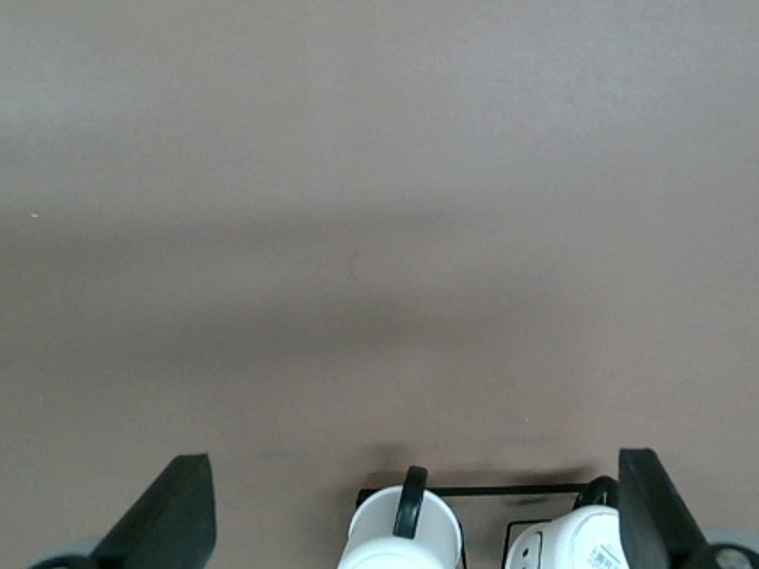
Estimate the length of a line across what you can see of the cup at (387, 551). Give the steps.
Physical size ~ 8.3 cm
Endpoints: (348, 545), (456, 564)
Size in pixels = sqrt((456 - 348)**2 + (564 - 545)**2) = 110 px
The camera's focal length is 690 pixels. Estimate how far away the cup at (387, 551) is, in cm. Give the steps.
Distance = focal length * physical size / size in pixels = 690 * 8.3 / 110 = 52.1 cm
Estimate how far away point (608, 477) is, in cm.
57.5
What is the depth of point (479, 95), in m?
0.59
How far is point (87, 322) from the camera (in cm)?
62.2
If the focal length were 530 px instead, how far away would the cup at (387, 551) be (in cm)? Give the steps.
Distance = focal length * physical size / size in pixels = 530 * 8.3 / 110 = 40.0 cm
